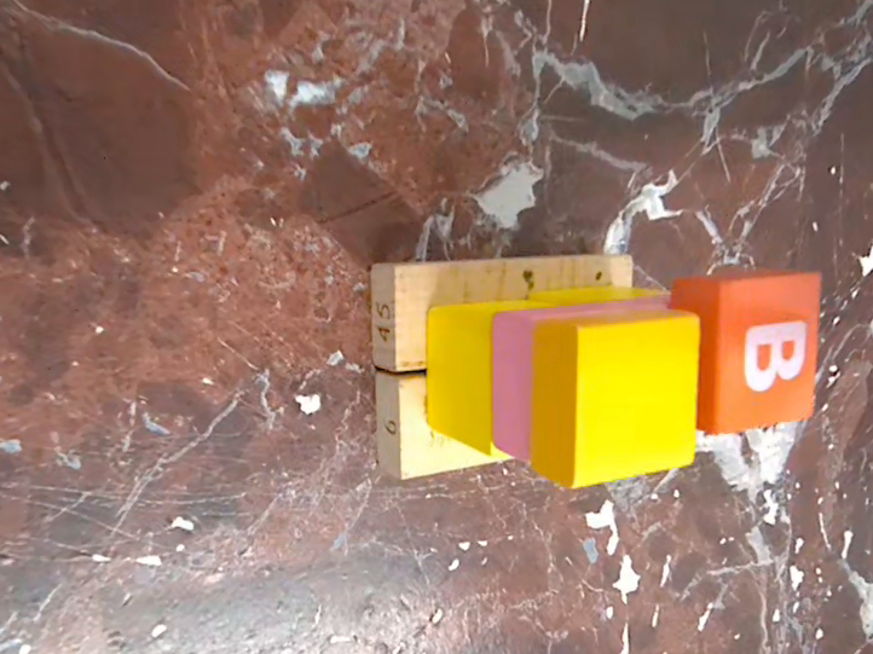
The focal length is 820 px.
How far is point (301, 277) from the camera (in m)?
0.20
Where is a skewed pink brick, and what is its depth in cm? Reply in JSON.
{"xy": [514, 329], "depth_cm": 16.9}
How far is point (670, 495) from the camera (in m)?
0.27
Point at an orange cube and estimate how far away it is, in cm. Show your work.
Location: (756, 375)
Edge pixels: (746, 271), (746, 430)
Span in the image = 430 - 271 = 159 px
True span: about 3.1 cm
Distance from the camera = focal length * true span / span in the image = 820 * 3.1 / 159 = 16.0 cm
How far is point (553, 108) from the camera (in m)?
0.23
